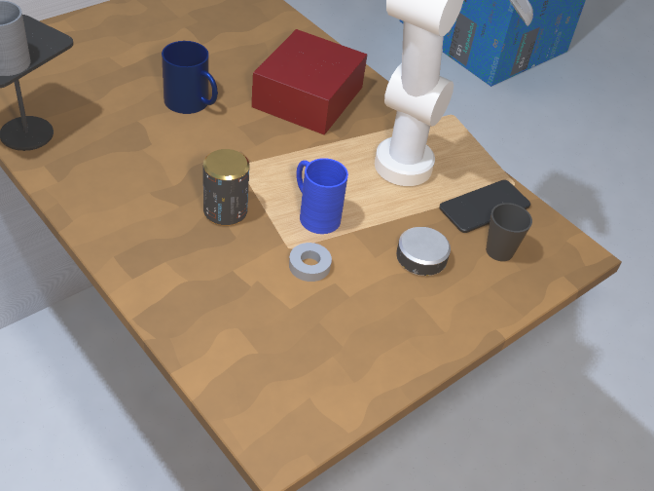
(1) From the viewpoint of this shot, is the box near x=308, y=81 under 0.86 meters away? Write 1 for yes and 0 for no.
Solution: 0
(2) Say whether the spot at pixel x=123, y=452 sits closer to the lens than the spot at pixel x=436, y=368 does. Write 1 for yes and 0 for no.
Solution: 0
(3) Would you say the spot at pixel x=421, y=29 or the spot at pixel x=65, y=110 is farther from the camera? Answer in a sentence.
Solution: In this photo, of the spot at pixel x=421, y=29 and the spot at pixel x=65, y=110, the more distant one is the spot at pixel x=65, y=110.
